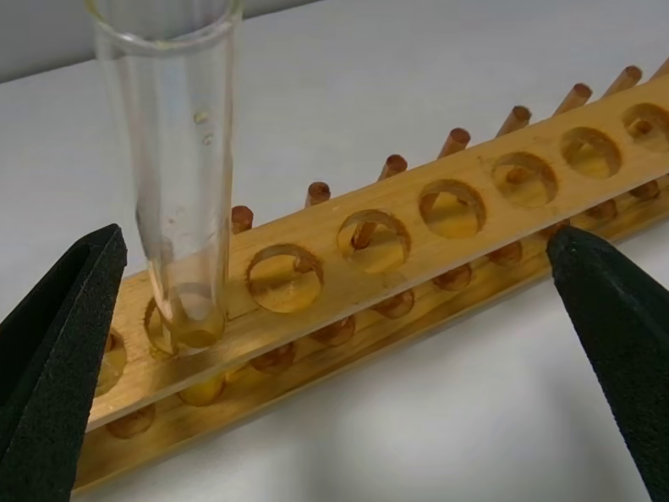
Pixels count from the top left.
- Checking: how far is the surface at (555, 3) from the wooden rack seen at (519, 169)? Answer in centimetres. Tell me briefly.
- Approximately 24.1 centimeters.
- In this image, which is closer: the wooden rack seen at (519, 169) or the surface at (30, 245)? Tell me briefly.
- The wooden rack seen at (519, 169) sits closer.
- Estimate the true distance between the surface at (24, 239) and the surface at (602, 296). Answer in centimetres. Tell me briefly.
- About 23.8 centimeters apart.
